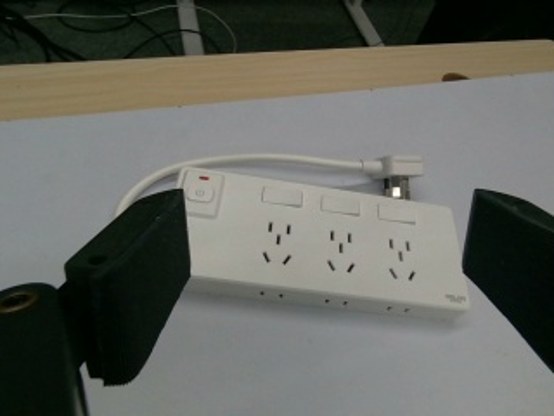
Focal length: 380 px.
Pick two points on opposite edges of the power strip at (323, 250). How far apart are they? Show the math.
Physical size ~ 8.7 cm
Edge pixels: (316, 304), (331, 189)
Apparent size = sqrt((331 - 316)**2 + (304 - 189)**2) = 116 px
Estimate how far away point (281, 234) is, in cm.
25.9
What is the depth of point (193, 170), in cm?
27.5
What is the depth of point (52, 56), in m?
1.19
